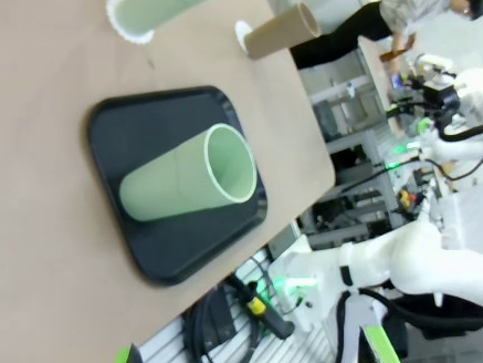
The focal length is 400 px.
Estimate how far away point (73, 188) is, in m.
0.45
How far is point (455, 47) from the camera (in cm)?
354.9
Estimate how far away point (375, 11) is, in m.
2.20
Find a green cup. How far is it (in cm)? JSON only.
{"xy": [172, 183], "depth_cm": 42.6}
